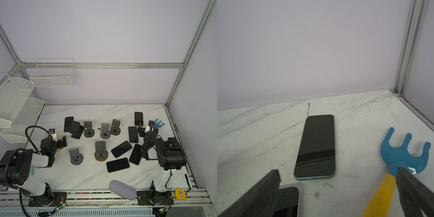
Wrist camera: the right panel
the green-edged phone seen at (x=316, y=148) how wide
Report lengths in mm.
Approx. 71 millimeters.

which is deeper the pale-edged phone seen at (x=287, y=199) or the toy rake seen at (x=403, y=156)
The toy rake.

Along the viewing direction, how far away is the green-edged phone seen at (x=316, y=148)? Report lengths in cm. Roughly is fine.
Approx. 24 centimeters.

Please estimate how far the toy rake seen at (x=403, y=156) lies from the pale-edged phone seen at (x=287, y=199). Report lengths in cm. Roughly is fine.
Approx. 19 centimeters.

